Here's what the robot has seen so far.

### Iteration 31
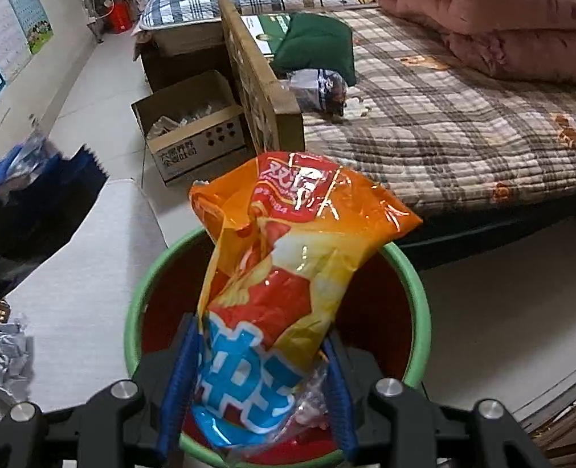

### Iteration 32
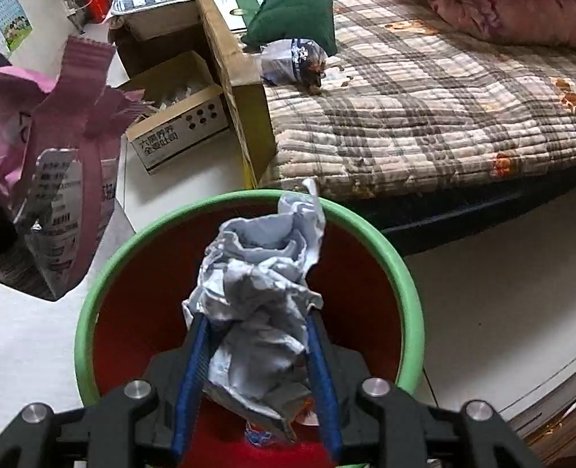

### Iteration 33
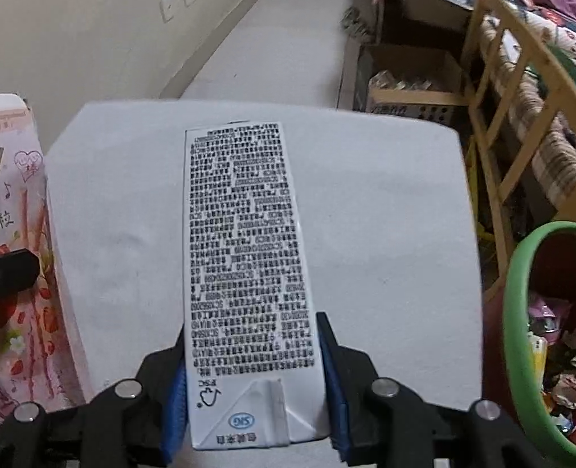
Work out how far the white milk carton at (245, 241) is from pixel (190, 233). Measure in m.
about 0.018 metres

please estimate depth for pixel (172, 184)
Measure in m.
about 0.361 metres

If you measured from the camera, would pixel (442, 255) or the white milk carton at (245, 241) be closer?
the white milk carton at (245, 241)

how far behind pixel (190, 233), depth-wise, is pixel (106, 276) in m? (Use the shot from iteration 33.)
about 0.192 metres

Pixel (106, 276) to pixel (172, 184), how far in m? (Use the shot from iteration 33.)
about 0.123 metres

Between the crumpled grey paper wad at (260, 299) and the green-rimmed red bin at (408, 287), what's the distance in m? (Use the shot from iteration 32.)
about 0.142 metres

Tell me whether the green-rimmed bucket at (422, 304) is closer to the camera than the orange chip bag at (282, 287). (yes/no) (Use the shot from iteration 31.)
no

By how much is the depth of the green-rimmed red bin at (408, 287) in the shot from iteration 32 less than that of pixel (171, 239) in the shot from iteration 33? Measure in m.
0.105 metres

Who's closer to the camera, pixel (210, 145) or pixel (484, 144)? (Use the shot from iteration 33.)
pixel (210, 145)

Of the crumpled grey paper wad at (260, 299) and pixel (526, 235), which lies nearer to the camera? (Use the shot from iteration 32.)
the crumpled grey paper wad at (260, 299)

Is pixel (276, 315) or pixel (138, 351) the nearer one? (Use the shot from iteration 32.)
pixel (276, 315)

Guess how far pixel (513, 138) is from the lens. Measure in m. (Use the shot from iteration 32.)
about 0.397 metres

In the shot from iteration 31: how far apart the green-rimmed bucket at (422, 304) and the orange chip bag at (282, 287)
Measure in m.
about 0.191 metres

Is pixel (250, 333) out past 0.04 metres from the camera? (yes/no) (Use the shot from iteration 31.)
yes

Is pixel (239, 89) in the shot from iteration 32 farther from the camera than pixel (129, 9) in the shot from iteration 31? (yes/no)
no

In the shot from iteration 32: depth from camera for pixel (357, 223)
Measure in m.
about 0.251 metres

